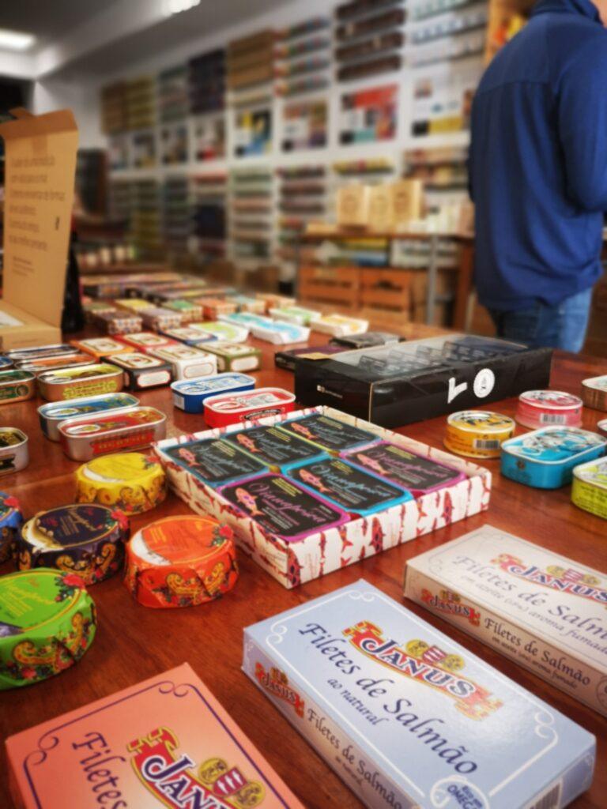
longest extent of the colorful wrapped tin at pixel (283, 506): 10.7 cm
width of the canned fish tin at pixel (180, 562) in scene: 8.7 cm
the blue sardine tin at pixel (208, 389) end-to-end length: 10.0 cm
